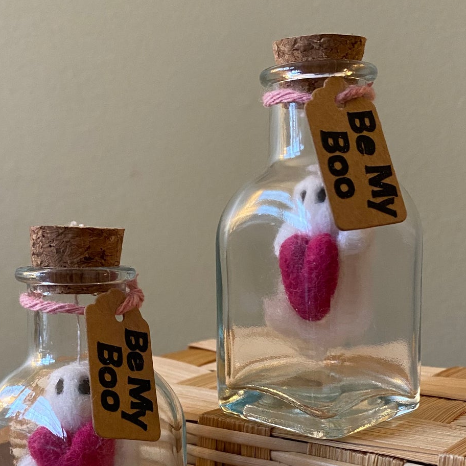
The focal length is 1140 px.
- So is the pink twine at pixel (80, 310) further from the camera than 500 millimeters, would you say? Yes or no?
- No
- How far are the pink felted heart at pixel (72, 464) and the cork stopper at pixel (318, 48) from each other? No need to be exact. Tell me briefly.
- approx 116 millimeters
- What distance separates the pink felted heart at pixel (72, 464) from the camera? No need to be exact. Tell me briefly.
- About 268 millimeters from the camera.
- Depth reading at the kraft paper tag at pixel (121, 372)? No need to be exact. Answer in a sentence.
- The kraft paper tag at pixel (121, 372) sits about 272 millimeters away.
